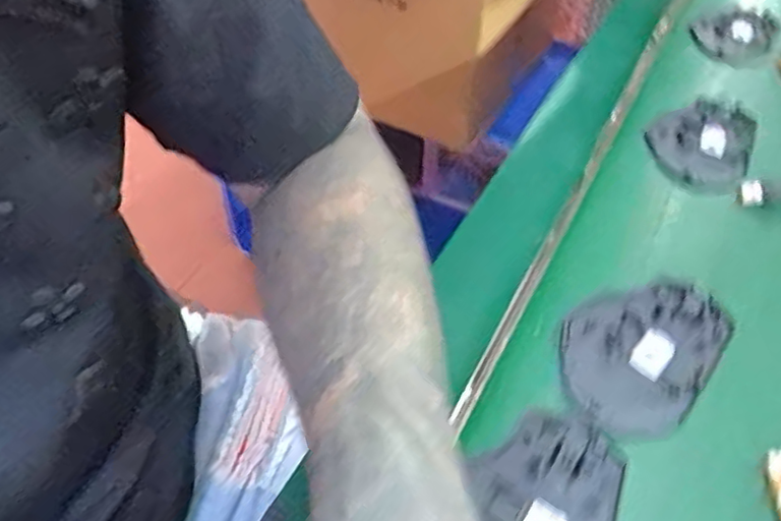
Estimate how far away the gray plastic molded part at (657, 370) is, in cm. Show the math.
Opposite edges: (558, 338), (731, 338)
Real size ≈ 9.3 cm
Size in pixels = 731 − 558 = 173 px
Focal length ≈ 630 px
Depth = focal length × real size / size in pixels = 630 × 9.3 / 173 = 33.9 cm
